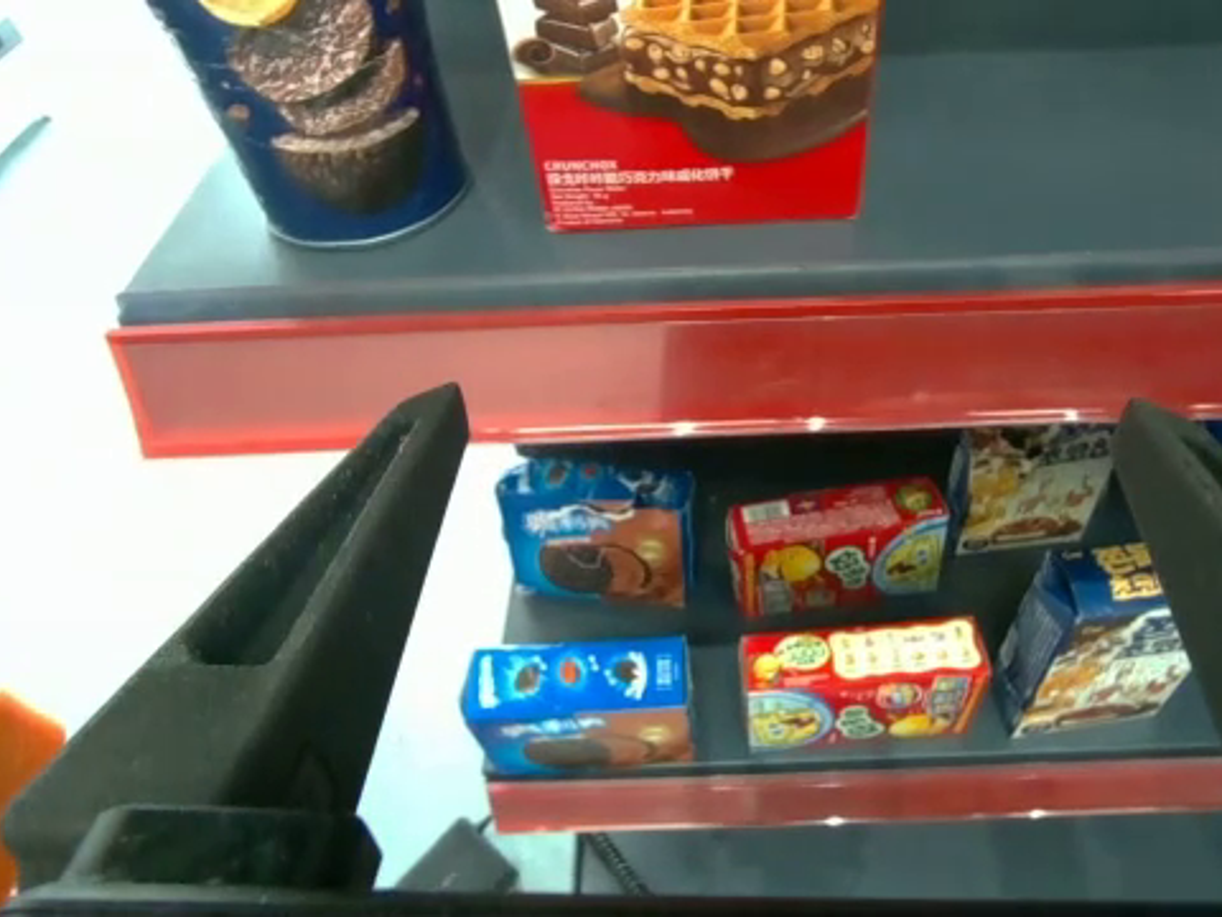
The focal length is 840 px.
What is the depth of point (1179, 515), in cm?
11.0
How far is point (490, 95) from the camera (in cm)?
31.7
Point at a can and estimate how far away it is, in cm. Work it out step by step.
Position in the image: (319, 77)
Edges: (225, 131), (436, 75)
Span in pixels = √((436 - 225)² + (131 - 75)²) = 218 px
Actual span ≈ 6.1 cm
Distance = focal length · actual span / span in pixels = 840 · 6.1 / 218 = 23.5 cm
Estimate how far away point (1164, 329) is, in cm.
24.4
